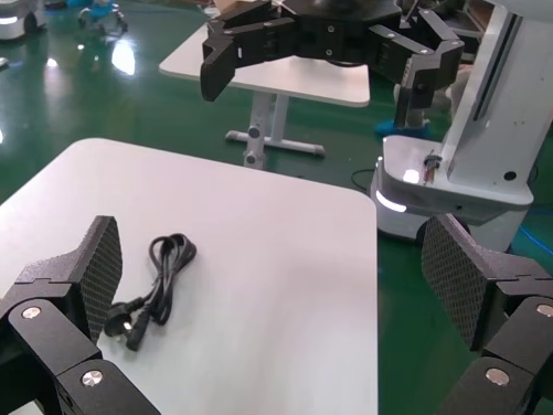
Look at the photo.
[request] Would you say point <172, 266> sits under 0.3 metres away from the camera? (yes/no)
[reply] no
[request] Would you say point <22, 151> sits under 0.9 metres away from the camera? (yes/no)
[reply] no
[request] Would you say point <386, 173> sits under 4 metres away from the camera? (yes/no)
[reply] yes
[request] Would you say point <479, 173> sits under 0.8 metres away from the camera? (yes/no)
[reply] no
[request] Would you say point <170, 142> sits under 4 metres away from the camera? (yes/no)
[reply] yes
